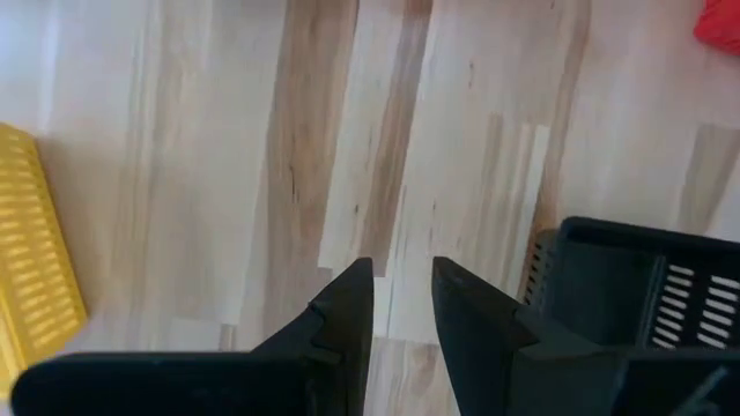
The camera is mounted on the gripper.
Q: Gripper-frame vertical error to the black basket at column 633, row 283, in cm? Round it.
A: down 7 cm
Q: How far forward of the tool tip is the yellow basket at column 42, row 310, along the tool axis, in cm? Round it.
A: 8 cm
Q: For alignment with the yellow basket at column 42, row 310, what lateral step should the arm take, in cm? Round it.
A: left 19 cm
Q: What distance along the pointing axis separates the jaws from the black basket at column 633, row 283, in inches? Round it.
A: 5 in
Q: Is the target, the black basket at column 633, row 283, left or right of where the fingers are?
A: right
